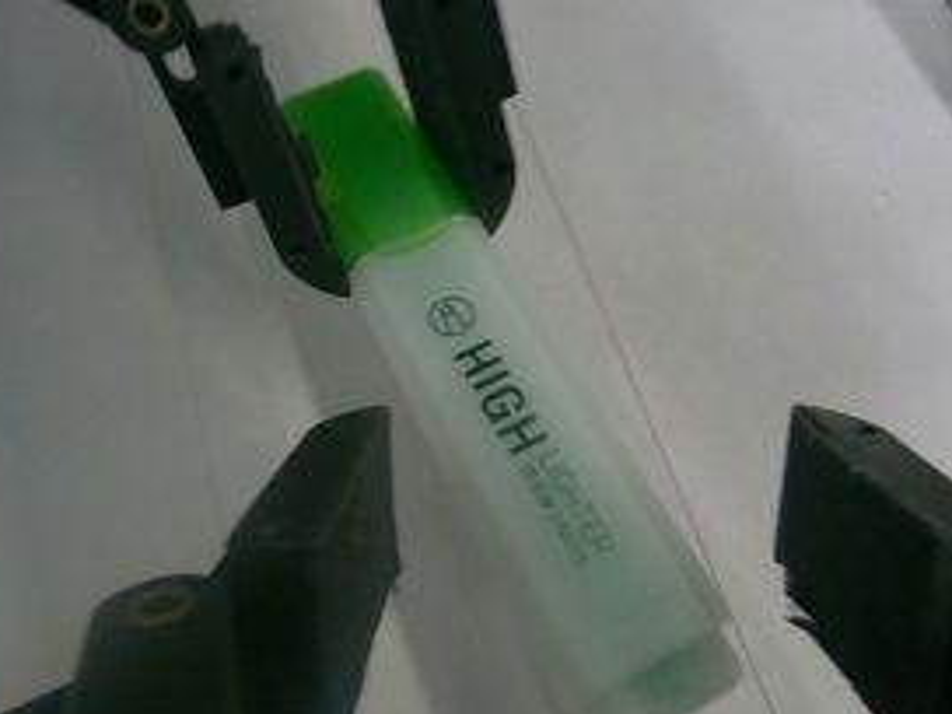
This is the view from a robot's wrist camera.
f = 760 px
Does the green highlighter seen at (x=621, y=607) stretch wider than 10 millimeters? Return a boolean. True
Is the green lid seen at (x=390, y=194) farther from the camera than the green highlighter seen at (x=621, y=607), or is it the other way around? The green lid.
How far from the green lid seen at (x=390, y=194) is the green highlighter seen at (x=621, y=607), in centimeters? 7.6 centimeters.
